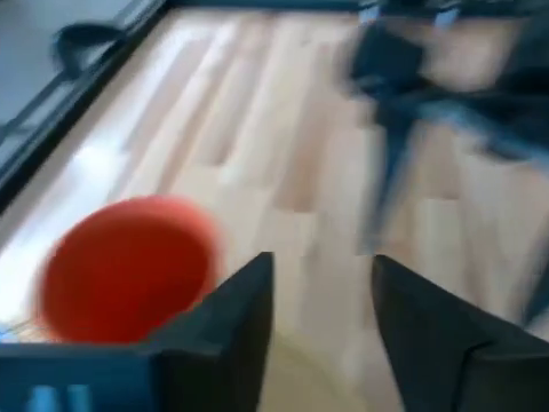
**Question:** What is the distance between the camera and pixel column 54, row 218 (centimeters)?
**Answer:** about 34.0 cm

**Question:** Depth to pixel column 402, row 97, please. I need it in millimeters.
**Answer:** about 168 mm

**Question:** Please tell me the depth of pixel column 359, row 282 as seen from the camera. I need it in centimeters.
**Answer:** about 27.3 cm

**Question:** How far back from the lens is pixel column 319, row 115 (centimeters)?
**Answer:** about 40.4 cm

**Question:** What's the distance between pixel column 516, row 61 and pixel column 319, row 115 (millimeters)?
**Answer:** about 253 mm

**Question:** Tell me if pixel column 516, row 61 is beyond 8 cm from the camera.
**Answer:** yes

